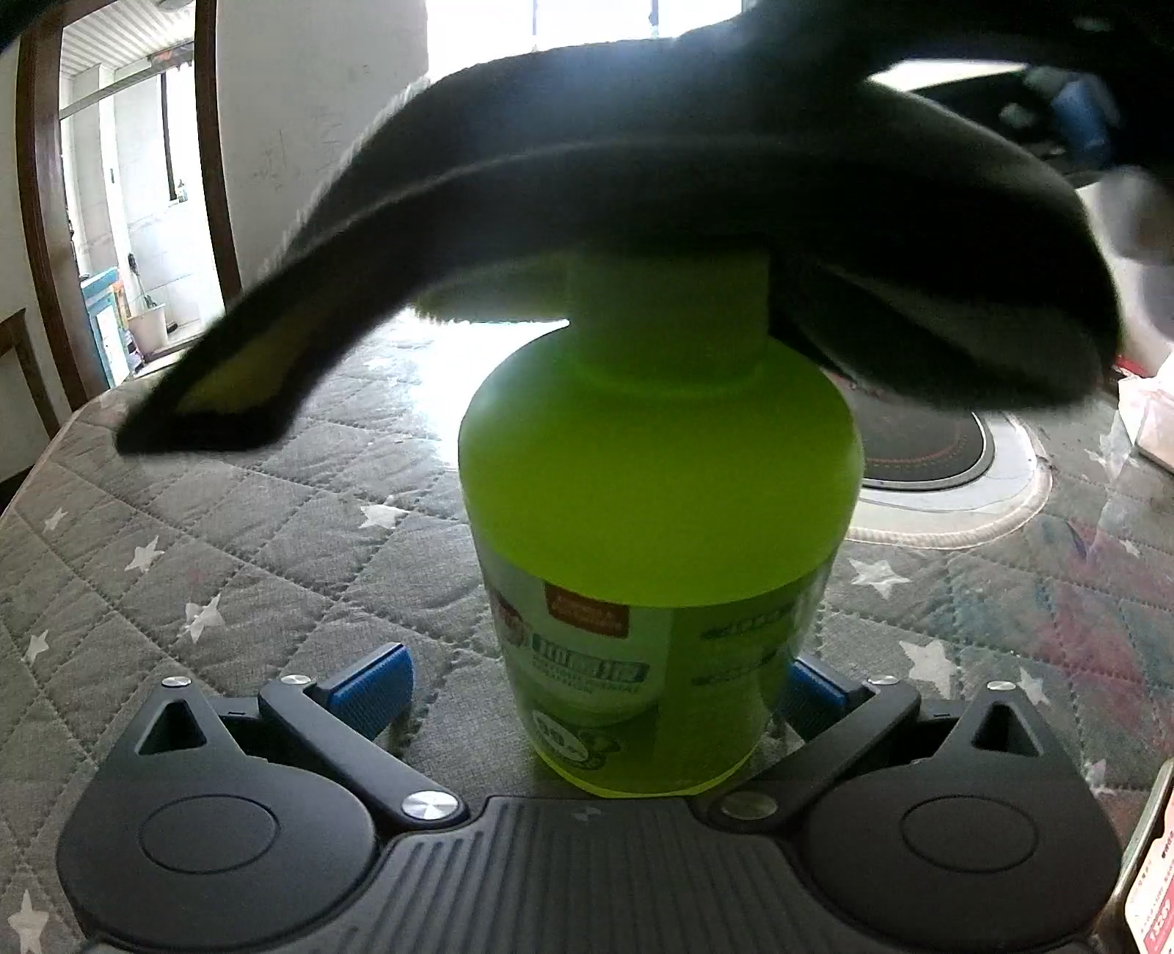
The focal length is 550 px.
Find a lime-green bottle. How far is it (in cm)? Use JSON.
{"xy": [662, 472], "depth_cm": 7.0}
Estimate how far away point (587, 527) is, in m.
0.07
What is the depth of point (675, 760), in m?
0.10
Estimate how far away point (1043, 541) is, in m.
0.20
